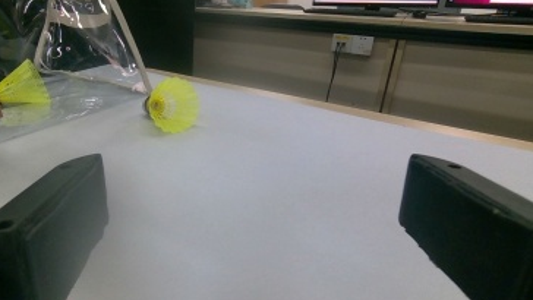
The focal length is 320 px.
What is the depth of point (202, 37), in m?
1.73
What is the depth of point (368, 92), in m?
1.39
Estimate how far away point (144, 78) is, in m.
0.50
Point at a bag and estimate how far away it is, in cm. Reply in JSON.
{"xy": [28, 59], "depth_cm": 41.1}
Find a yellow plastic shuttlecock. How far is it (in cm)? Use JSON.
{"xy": [172, 103], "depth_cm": 38.6}
